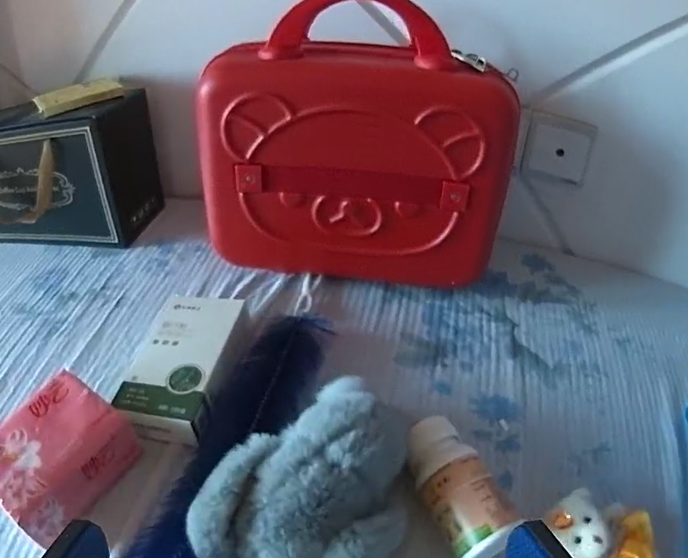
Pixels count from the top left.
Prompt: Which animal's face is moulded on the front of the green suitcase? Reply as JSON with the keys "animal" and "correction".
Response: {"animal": "bear", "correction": "The suitcase is red, not green."}

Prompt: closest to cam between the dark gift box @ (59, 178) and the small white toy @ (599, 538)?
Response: the small white toy

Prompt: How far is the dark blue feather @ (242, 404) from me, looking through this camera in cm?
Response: ~36.3cm

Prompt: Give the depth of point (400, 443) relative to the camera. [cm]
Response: ~29.3cm

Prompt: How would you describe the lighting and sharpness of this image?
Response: Dim indoor light, slightly soft focus

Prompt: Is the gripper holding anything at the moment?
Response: No, the gripper doesn't appear to be holding anything.

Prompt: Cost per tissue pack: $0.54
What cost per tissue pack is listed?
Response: The listed cost is $0.54 per tissue pack.

